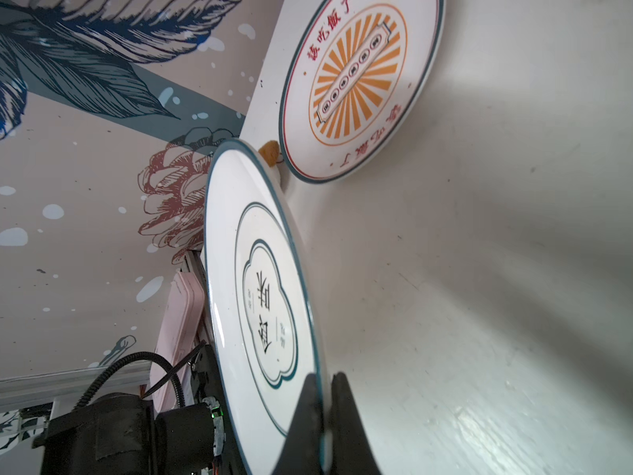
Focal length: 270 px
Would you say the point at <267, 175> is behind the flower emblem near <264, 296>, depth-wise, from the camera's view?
No.
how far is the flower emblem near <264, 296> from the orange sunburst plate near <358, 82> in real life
About 18 centimeters.
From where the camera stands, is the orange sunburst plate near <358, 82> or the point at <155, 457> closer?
The orange sunburst plate near <358, 82>.
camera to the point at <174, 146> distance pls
About 45 centimeters.
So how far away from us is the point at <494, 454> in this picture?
About 12 centimeters.
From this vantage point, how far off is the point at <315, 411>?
About 8 centimeters.
